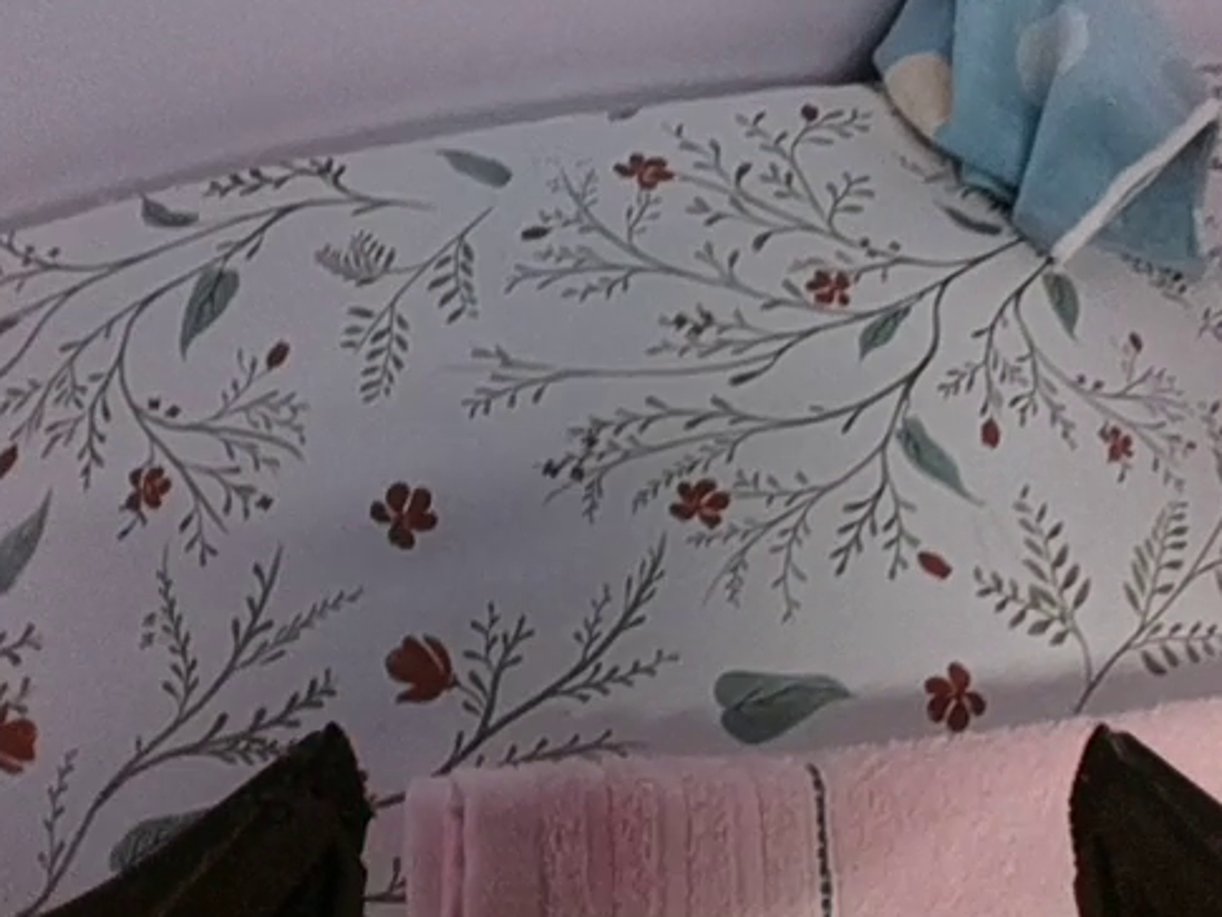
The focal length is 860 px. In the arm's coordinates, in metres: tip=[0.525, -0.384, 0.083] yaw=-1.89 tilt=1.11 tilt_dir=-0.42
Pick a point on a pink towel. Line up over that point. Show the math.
Pink towel: at (883, 857)
Going straight down, the gripper lands at: (650, 840)
Error right in the picture ≈ 0.048 m
Error up in the picture ≈ -0.004 m
Picture right, in the arm's axes = (cos(yaw), sin(yaw)) = (cos(-1.89), sin(-1.89)) = (-0.314, -0.949)
Picture up, in the arm's axes = (-sin(yaw), cos(yaw)) = (0.949, -0.314)
Move = error right × picture right + error up × picture up = 0.048 × (-0.314, -0.949) + (-0.004) × (0.949, -0.314) = (-0.019, -0.044) m
Goal = tip + move = (0.525, -0.384) + (-0.019, -0.044) = (0.506, -0.428) m
Distance to move = √((-0.019)² + (-0.044)²) = 0.048 m
Lined up already (within 0.02 m)? 0.048 ≥ 0.02, so no
